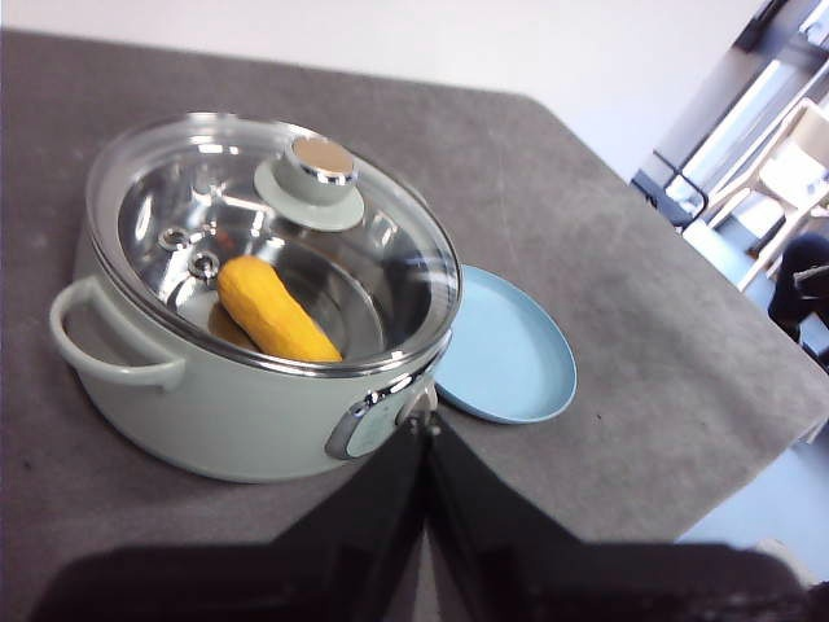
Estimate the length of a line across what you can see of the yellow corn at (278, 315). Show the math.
Actual span ~ 3.9 cm
Opposite edges: (250, 338), (296, 301)
Span in pixels = sqrt((296 - 250)**2 + (338 - 301)**2) = 59 px
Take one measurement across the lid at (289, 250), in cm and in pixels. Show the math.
Actual span ~ 23.5 cm
Opposite edges: (88, 183), (456, 306)
Span in pixels = sqrt((456 - 88)**2 + (306 - 183)**2) = 388 px
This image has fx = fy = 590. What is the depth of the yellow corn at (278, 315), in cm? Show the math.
Depth = focal length * actual span / span in pixels = 590 * 3.9 / 59 = 39.0 cm
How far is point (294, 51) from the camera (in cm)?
86.3
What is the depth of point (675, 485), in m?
0.57
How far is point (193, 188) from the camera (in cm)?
41.3
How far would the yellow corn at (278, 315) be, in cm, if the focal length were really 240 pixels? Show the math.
Depth = focal length * actual span / span in pixels = 240 * 3.9 / 59 = 15.9 cm
